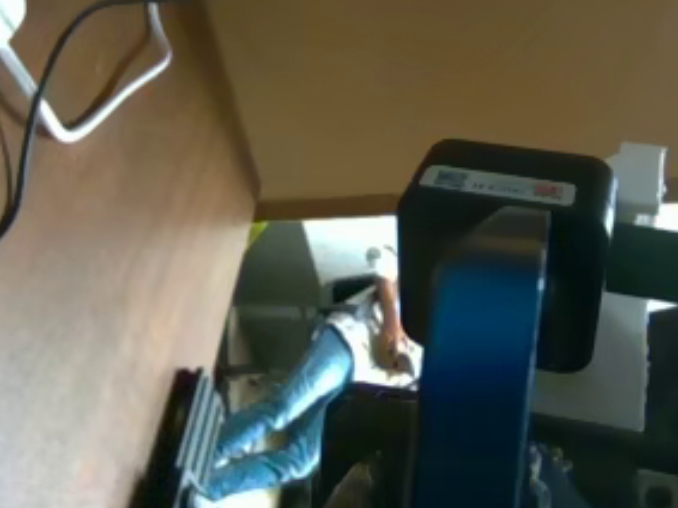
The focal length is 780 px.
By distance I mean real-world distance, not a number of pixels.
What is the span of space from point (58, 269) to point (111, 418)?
12.0 cm

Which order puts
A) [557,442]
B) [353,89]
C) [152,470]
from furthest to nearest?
1. [353,89]
2. [152,470]
3. [557,442]

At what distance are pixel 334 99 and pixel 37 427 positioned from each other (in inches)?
20.19

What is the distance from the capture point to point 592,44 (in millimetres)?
804

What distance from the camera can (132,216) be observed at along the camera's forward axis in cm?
64.8

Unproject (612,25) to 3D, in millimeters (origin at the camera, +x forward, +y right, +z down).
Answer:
(786, 291, -244)

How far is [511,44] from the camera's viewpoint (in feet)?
2.680

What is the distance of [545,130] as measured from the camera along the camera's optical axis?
0.884m

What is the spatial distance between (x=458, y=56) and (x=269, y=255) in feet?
5.704

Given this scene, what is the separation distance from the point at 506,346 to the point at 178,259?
0.677m

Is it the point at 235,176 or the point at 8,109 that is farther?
the point at 235,176

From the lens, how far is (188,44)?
31.26 inches

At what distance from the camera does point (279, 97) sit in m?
0.905

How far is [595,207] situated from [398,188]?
823mm

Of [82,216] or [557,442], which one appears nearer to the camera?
[557,442]

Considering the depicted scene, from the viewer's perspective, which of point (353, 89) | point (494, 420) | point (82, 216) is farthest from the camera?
point (353, 89)

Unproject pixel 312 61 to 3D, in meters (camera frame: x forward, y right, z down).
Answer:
(0.867, -0.026, -0.213)

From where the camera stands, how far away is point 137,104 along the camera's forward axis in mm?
674

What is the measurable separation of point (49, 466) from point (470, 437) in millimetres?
485

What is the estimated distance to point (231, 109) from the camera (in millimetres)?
912

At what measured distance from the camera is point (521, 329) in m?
0.074

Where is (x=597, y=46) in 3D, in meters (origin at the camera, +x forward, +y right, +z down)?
(0.803, 0.280, -0.225)

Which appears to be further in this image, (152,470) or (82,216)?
(152,470)
